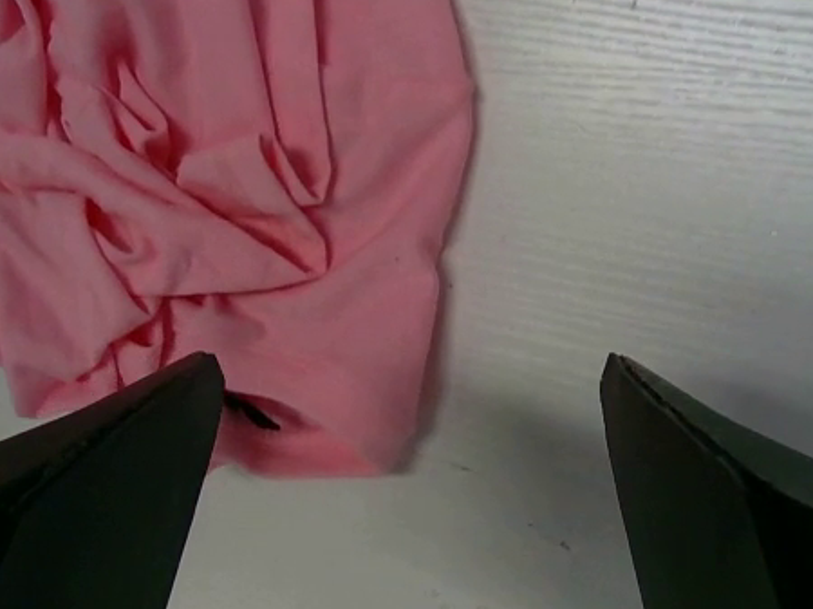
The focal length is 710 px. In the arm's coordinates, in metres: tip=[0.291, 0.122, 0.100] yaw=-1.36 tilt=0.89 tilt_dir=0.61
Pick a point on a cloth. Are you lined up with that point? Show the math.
Cloth: at (194, 143)
Where the gripper would land, going straight down: (540, 321)
Error right in the image: about -0.115 m
Error up in the image: about 0.058 m
Image right, in the arm's axes = (cos(yaw), sin(yaw)) = (cos(-1.36), sin(-1.36)) = (0.209, -0.978)
Image up, in the arm's axes = (-sin(yaw), cos(yaw)) = (0.978, 0.209)
Move = error right * image right + error up * image up = -0.115 * (0.209, -0.978) + 0.058 * (0.978, 0.209) = (0.033, 0.125) m
Goal = tip + move = (0.291, 0.122) + (0.033, 0.125) = (0.324, 0.247) m
Length of the move = sqrt(0.033^2 + 0.125^2) = 0.129 m
Lined up (within 0.02 m)? 0.129 >= 0.02, so no
